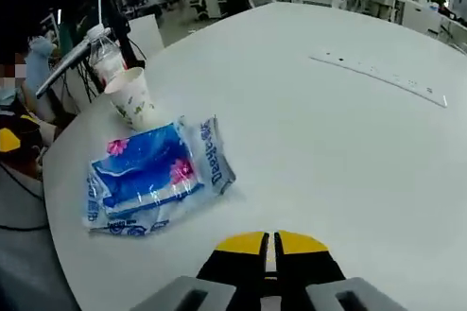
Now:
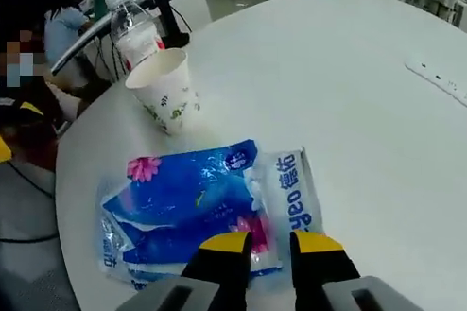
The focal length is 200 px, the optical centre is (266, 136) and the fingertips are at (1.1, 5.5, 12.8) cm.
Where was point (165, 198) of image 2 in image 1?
[132, 157]
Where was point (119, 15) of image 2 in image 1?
[96, 45]
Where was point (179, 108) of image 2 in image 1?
[139, 105]
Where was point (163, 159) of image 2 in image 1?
[130, 138]
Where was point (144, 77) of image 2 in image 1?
[116, 85]
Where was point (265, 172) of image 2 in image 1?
[193, 130]
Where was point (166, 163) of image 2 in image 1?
[133, 140]
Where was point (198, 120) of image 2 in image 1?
[153, 117]
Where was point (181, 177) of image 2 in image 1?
[141, 145]
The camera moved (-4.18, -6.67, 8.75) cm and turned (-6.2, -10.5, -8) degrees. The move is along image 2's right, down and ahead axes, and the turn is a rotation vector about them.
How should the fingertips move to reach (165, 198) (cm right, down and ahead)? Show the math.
In image 1: (132, 157)
Lens distortion: too large to triangulate
Estimated depth ≈ 14.0 cm
Right of the camera ≈ -8.0 cm
Down from the camera ≈ 5.0 cm
Offset = (right, down, depth) − fingertips = (-8.0, 5.0, 14.0) − (1.1, 5.5, 12.8) = (-9.1, -0.5, 1.2) cm
If I closed now, would that point be between the fingertips? no
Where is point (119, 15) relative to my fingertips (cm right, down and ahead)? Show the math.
In image 1: (96, 45)
Lens distortion: too large to triangulate
Estimated depth ≈ 14.6 cm
Right of the camera ≈ -16.3 cm
Down from the camera ≈ -13.4 cm
Offset = (right, down, depth) − fingertips = (-16.3, -13.4, 14.6) − (1.1, 5.5, 12.8) = (-17.4, -18.9, 1.8) cm
If I closed now, would that point be between the fingertips? no
